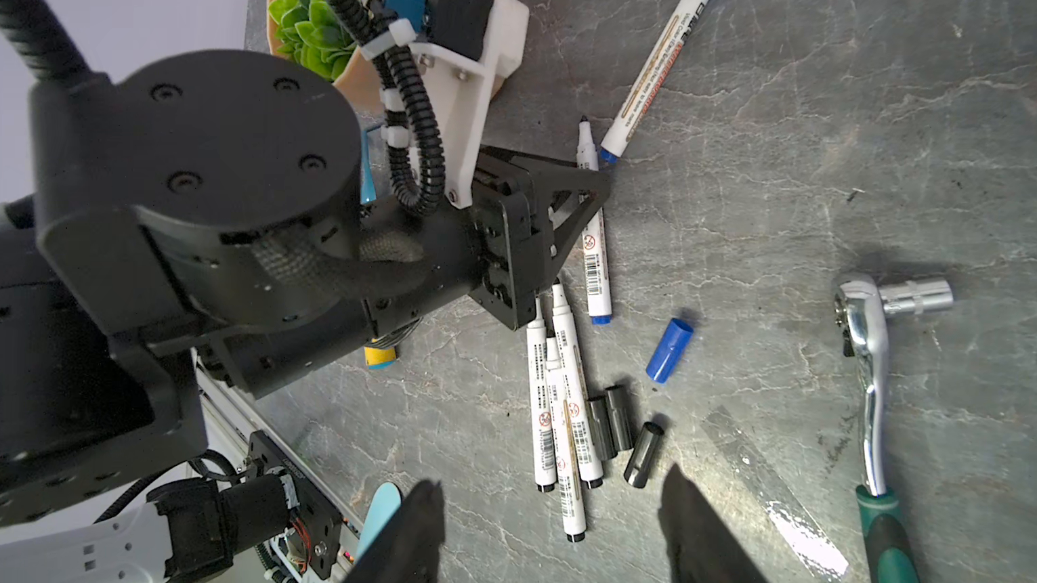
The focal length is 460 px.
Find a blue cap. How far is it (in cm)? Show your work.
Position in the image: (678, 332)
Opposite edges: (654, 381), (684, 322)
Apparent span = √((684 - 654)² + (381 - 322)²) = 66 px
True span ≈ 3.6 cm
Depth = focal length · true span / apparent span = 460 · 3.6 / 66 = 25.1 cm
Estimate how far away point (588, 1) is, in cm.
30.2
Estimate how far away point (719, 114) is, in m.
0.252
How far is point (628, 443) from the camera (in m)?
0.271
